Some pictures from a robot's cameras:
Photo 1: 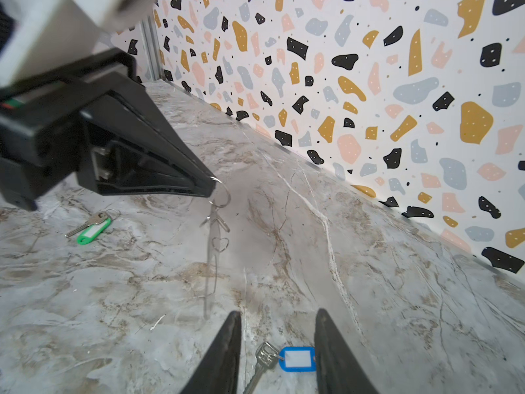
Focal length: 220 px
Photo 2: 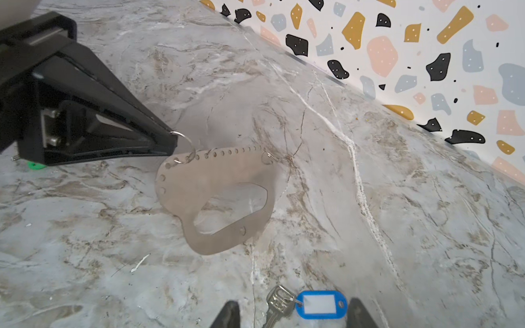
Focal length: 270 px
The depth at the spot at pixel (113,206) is 12 inches.
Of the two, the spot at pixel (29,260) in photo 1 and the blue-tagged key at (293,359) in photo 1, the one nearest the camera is the blue-tagged key at (293,359) in photo 1.
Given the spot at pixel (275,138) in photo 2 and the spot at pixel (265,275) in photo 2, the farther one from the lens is the spot at pixel (275,138) in photo 2.
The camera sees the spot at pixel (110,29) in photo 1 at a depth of 4 inches.
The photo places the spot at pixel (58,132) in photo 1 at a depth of 5 inches.
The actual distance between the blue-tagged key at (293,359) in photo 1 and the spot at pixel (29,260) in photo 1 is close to 14 inches.
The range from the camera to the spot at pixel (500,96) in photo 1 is 11 inches.
